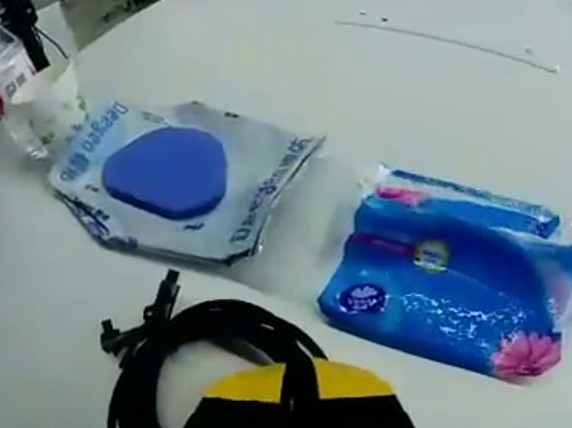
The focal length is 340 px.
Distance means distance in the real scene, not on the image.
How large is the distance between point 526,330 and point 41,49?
2.714 ft

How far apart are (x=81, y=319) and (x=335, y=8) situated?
18.75 inches

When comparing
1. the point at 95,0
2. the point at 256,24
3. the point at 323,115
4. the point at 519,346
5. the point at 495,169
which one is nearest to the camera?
the point at 519,346

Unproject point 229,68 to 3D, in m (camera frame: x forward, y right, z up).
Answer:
(0.333, -0.060, 0.154)

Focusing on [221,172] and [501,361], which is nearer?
[501,361]

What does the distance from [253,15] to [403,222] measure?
42.0cm

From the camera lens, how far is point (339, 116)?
0.258m

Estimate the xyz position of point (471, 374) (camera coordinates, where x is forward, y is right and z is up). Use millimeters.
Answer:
(132, 88, -77)

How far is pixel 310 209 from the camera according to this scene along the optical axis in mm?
205

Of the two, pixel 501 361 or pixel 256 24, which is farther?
pixel 256 24

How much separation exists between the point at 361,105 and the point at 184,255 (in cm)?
18.1

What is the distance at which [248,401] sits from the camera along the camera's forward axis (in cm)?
8.1

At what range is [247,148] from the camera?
8.98 inches

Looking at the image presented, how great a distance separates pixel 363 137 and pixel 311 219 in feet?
0.268

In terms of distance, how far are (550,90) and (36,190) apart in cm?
52.7

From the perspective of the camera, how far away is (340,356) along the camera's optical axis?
5.88 inches

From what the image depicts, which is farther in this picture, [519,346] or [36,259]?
[36,259]

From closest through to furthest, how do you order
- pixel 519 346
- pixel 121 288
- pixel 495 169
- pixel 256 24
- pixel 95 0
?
pixel 519 346 < pixel 121 288 < pixel 495 169 < pixel 256 24 < pixel 95 0

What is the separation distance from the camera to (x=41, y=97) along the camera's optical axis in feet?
0.681

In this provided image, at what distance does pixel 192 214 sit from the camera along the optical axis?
204mm

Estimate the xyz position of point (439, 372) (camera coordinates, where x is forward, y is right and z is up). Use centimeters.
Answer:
(13.6, 7.2, -7.5)

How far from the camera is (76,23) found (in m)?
3.284

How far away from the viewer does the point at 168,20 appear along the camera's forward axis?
49.6cm
